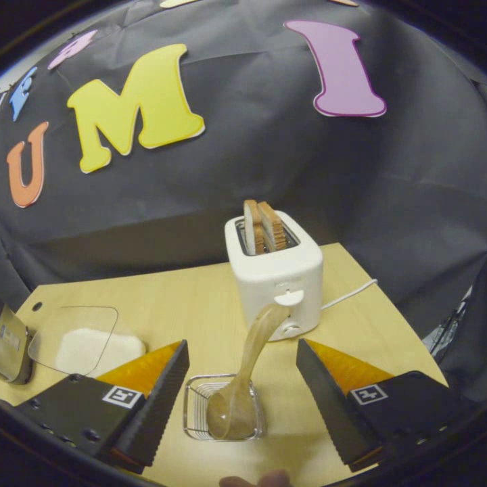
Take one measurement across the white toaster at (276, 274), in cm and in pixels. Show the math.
Real size ≈ 10.7 cm
Edge pixels: (236, 284), (322, 263)
Size in the image = √((322 − 236)² + (284 − 263)²) = 89 px
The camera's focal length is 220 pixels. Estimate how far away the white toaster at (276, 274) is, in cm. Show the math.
Depth = focal length × real size ÷ size in the image = 220 × 10.7 ÷ 89 = 26.4 cm
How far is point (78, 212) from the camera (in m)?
0.49
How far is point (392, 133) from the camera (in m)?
0.29
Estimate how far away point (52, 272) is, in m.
0.67
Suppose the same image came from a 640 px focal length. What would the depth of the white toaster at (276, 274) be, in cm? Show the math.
Depth = focal length × real size ÷ size in the image = 640 × 10.7 ÷ 89 = 76.9 cm
